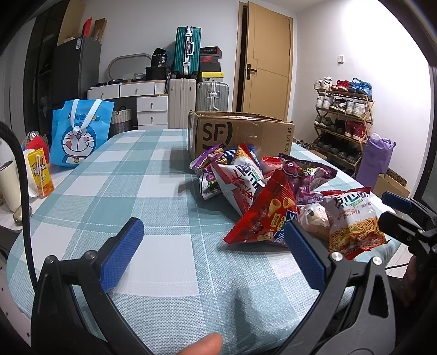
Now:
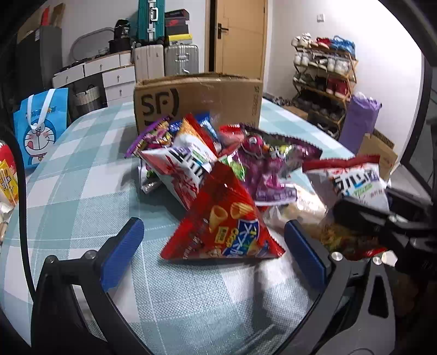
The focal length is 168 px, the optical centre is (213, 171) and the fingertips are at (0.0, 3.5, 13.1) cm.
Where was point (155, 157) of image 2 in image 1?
[225, 169]
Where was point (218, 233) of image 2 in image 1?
[273, 219]
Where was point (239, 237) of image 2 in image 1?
[285, 224]
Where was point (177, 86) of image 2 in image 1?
[232, 121]
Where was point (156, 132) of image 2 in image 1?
[214, 155]
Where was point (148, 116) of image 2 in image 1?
[206, 141]
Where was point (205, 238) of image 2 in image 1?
[264, 222]
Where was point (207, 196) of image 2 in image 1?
[268, 192]
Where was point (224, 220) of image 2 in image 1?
[278, 208]
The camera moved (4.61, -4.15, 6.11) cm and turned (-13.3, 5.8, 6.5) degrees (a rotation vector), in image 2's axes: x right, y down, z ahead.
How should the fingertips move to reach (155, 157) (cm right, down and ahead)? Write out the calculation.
Same point in image 1: (225, 169)
Lens distortion: small
With the camera's turn undone = (225, 169) rotated by (13.3, -5.8, -6.5) degrees = (205, 129)
Disparity in x = 205 − 155 = 50 px
Pixels from centre = 205 − 213 = -8 px
Depth = (focal length × move right − pixels from centre × move ahead) / disparity = (168 × 4.61 − (-8) × 6.11) / 50 = (774.48 − (-48.88)) / 50 = 823.36 / 50 = 16.5 cm
Right of the camera ≈ -5.9 cm
Down from the camera ≈ -1.4 cm
From the fingertips = (right, down, depth) − fingertips = (-5.9, -1.4, 16.5) − (0.0, 3.5, 13.1) = (-5.9, -4.9, 3.4) cm
Would the fingertips close on that exact spot? no
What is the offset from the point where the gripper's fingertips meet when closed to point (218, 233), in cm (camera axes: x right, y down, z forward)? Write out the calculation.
Same point in image 1: (273, 219)
Lens distortion: small
With the camera's turn undone = (273, 219) rotated by (13.3, -5.8, -6.5) degrees = (255, 172)
Disparity in y = 172 − 233 = -61 px
Pixels from centre = 172 − 171 = 1 px
Depth = (focal length × move down − pixels from centre × move ahead) / disparity = (168 × (-4.15) − 1 × 6.11) / (-61) = (-697.2 − 6.11) / (-61) = -703.31 / (-61) = 11.5 cm
Right of the camera ≈ 0.4 cm
Down from the camera ≈ 4.5 cm
From the fingertips = (right, down, depth) − fingertips = (0.4, 4.5, 11.5) − (0.0, 3.5, 13.1) = (0.4, 1.0, -1.6) cm
Would the fingertips close on that exact spot? yes
